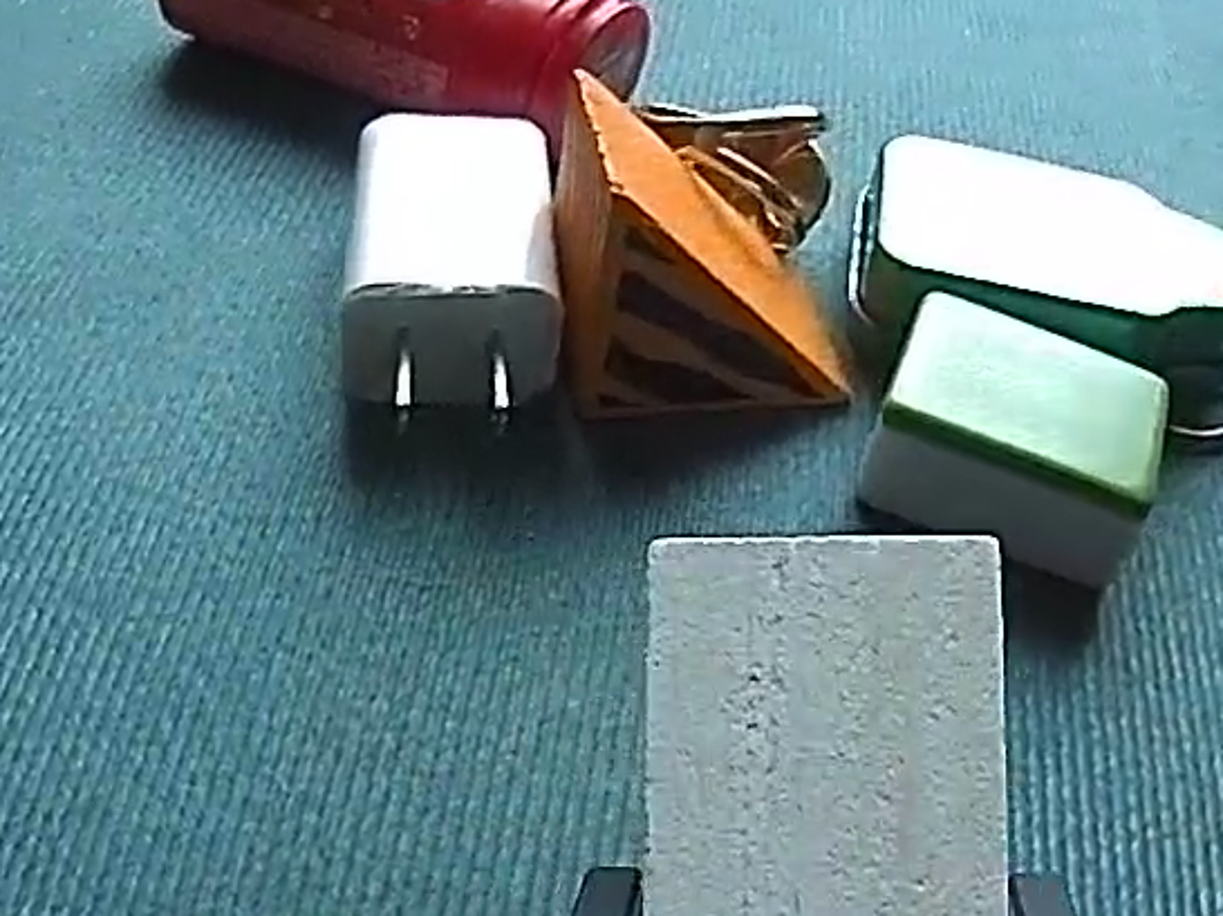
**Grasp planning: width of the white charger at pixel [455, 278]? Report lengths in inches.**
1.1 inches

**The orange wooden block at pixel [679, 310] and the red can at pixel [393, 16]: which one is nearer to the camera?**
the orange wooden block

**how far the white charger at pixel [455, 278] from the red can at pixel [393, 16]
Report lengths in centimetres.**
7.1 centimetres

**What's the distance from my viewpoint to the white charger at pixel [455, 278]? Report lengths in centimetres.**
17.4 centimetres

